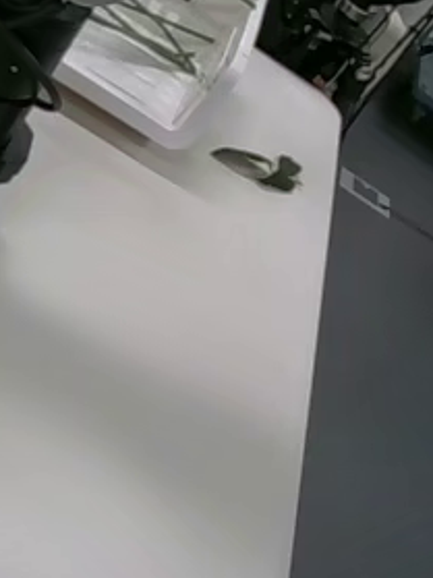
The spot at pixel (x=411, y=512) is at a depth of 188.8 centimeters.
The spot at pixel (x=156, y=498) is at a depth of 52.8 centimeters.
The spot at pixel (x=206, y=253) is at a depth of 74.1 centimeters.
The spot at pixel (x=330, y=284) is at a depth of 233.1 centimeters.
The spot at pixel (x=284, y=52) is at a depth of 119.7 centimeters.
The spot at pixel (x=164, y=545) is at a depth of 50.8 centimeters.
